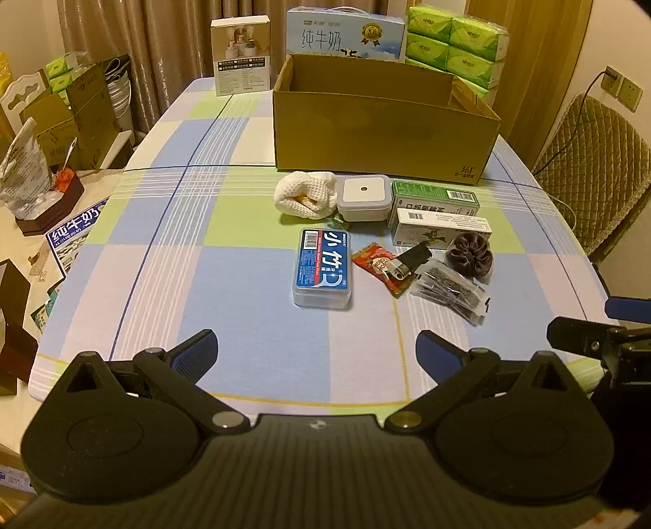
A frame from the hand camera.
The green carton at pixel (434, 200) has a depth from the camera of 34.2 centimeters.
The segment joining the black lighter at pixel (411, 262) and the small lidded container at pixel (363, 197) has a length of 9.3 centimeters.
Of the two, the blue floss-pick case at pixel (324, 268) and the white carton at pixel (442, 230), the farther is the white carton.
The distance between the lens and the red snack wrapper at pixel (376, 264) is 32.4 centimeters.
The camera is separated from the white waffle cloth at pixel (305, 194) by 35.8 centimeters.
The range from the camera to the brown scrunchie at pixel (470, 254) is 32.2 centimeters.
Between the bench at pixel (163, 260) and the cardboard box at pixel (383, 134), the one that lies farther from the camera is the cardboard box.
